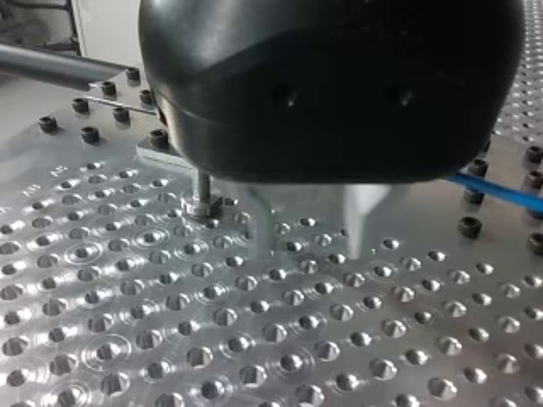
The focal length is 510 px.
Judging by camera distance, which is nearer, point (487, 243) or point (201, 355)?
point (201, 355)

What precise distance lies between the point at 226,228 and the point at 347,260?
0.189 feet

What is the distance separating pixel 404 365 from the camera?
0.18m

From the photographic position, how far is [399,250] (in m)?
0.23

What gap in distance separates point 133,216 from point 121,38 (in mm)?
1664

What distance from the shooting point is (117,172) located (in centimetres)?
27.5

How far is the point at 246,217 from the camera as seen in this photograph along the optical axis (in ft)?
0.81

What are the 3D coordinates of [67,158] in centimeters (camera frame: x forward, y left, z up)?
(28.3, 11.2, 2.4)

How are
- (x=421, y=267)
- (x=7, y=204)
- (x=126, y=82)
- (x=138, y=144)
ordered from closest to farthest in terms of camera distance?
1. (x=421, y=267)
2. (x=7, y=204)
3. (x=138, y=144)
4. (x=126, y=82)

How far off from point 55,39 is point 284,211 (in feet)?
7.11

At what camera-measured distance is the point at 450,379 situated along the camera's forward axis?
0.17 meters

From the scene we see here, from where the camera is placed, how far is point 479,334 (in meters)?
0.19

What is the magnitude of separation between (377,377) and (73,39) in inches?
86.37

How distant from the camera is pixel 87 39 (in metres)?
1.80

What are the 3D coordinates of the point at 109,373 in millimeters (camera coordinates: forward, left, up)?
(171, 54, -57)

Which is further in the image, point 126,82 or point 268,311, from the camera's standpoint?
point 126,82

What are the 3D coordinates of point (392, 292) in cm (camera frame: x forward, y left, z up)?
(20.9, -4.9, -3.6)

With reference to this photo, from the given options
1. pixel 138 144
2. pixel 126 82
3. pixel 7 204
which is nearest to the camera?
pixel 7 204

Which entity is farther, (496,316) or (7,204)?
(7,204)

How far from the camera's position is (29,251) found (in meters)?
0.22

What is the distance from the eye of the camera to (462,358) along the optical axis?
18.3 centimetres

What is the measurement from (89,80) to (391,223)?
13.09 inches

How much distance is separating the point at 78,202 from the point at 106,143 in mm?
60
